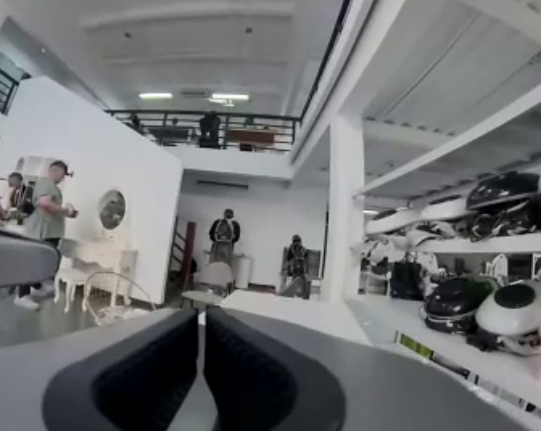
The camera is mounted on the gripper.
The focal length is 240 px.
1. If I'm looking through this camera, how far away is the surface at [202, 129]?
476.3cm.
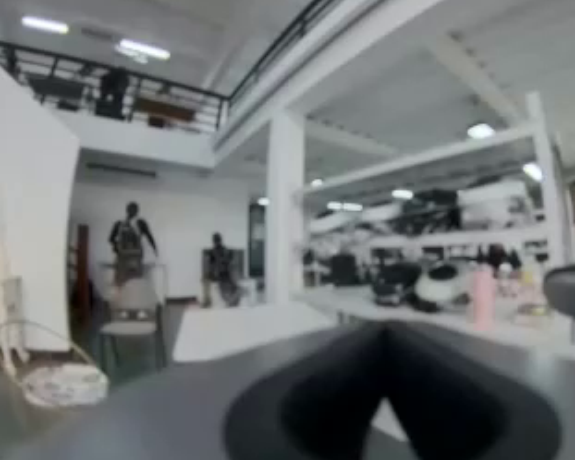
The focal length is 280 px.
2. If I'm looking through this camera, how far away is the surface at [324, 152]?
390.2cm.
